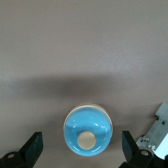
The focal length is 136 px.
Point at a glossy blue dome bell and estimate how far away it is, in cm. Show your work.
Pixel: (87, 136)
Opposite edges: (88, 103), (88, 156)
Size in pixels = 156 - 103 = 53 px
Physical size ≈ 6.2 cm
Distance = focal length × physical size / size in pixels = 136 × 6.2 / 53 = 15.9 cm
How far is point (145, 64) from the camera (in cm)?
17.9
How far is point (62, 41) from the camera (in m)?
0.179
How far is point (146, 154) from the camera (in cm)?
10.1
